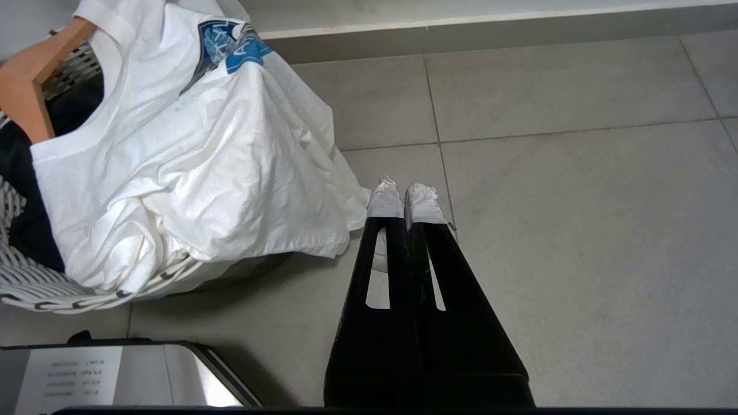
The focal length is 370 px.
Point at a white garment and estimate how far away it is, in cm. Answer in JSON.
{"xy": [203, 173], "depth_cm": 34.8}
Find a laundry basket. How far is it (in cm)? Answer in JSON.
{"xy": [37, 289], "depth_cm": 37.7}
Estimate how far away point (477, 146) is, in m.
0.755
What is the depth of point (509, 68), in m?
0.821
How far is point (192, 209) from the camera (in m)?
0.349
